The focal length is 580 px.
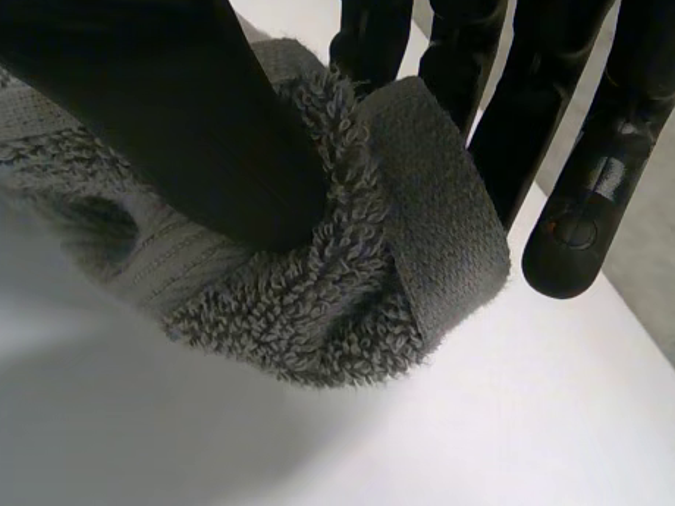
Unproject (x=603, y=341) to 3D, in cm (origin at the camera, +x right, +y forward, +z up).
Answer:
(23.0, 48.0, -7.6)

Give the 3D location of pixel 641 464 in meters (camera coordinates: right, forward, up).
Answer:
(0.214, 0.383, -0.149)

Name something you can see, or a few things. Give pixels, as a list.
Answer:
- towel [347, 286]

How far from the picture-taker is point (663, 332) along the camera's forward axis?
1.947ft

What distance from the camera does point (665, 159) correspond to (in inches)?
22.31

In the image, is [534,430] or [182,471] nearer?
[182,471]

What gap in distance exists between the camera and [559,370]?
1.262 ft

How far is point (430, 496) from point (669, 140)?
1.607 feet

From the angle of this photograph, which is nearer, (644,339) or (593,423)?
(593,423)

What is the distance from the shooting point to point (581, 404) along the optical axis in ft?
1.232

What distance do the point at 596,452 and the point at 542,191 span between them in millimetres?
359

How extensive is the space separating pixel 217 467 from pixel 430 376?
0.127 m

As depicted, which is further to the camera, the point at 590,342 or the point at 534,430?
the point at 590,342

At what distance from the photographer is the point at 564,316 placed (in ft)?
1.488

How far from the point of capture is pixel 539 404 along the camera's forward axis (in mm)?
338

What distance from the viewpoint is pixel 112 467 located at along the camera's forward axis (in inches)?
6.76

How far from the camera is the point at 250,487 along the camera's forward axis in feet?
0.629

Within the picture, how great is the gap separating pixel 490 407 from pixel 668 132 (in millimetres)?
414
